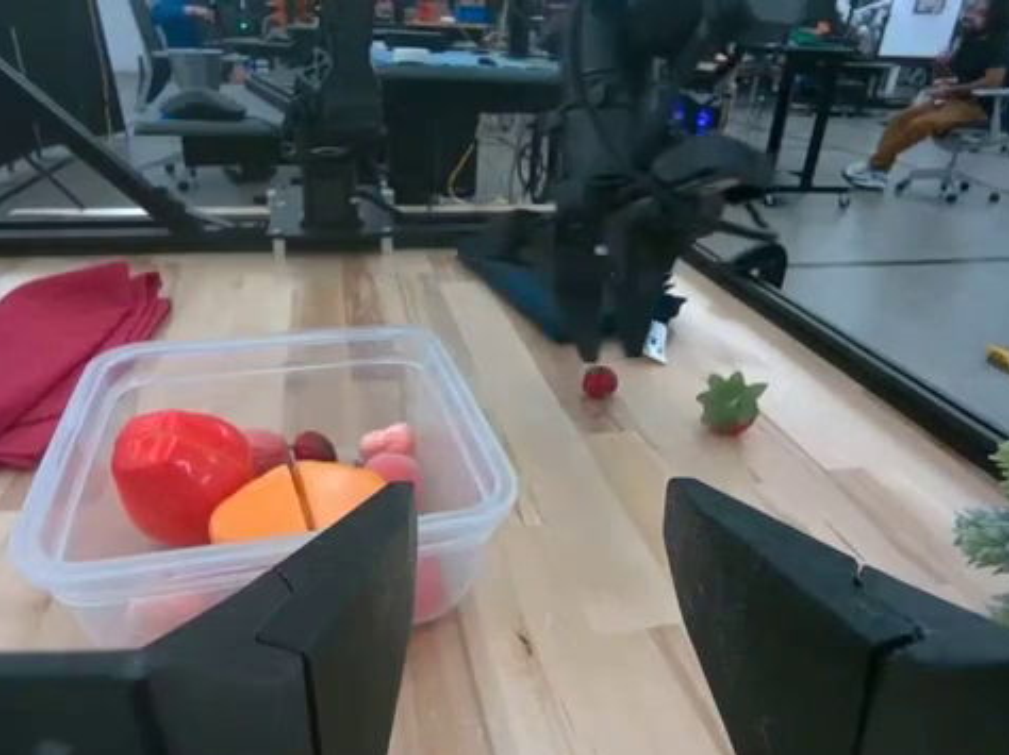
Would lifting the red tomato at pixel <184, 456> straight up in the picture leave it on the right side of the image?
no
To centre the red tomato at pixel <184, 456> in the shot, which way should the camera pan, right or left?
left
